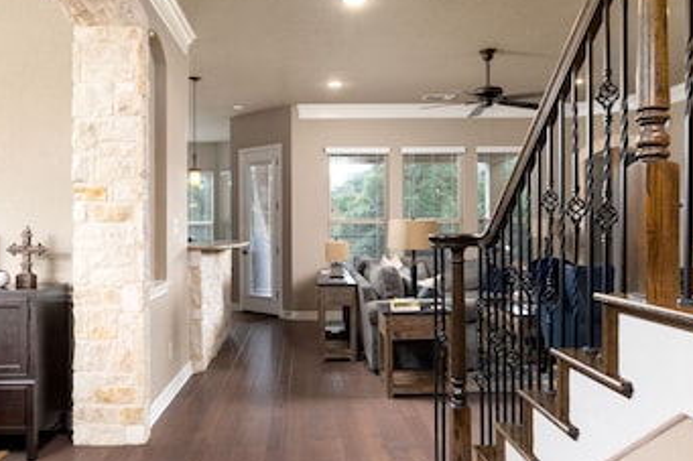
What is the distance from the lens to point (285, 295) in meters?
8.38

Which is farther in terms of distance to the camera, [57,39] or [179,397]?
[179,397]

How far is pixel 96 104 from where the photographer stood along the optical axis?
336 centimetres

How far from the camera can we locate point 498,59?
20.1 feet

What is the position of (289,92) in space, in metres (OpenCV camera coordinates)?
(-0.73, -1.74, 7.45)

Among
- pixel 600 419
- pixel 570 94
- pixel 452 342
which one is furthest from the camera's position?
pixel 452 342

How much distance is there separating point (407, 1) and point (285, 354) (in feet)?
11.4

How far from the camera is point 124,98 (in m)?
3.36

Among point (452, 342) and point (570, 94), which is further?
point (452, 342)

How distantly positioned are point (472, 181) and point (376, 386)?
453 centimetres

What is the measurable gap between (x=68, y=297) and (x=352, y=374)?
254 cm

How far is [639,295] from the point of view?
134 centimetres

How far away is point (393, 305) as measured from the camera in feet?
15.8

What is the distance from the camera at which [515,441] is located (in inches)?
80.2

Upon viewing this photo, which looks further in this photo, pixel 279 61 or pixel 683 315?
pixel 279 61

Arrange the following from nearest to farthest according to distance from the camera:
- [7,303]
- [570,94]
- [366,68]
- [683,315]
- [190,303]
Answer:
[683,315] < [570,94] < [7,303] < [190,303] < [366,68]

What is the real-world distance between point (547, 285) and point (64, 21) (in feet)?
10.5

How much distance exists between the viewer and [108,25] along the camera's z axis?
3330mm

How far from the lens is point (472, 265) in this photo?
6.94 meters

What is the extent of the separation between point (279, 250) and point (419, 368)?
4.00m

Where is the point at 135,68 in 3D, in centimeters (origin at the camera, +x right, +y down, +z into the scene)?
(-123, -94, 336)

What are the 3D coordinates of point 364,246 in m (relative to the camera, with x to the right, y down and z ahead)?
(0.23, 0.23, 8.54)

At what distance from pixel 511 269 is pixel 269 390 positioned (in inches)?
112
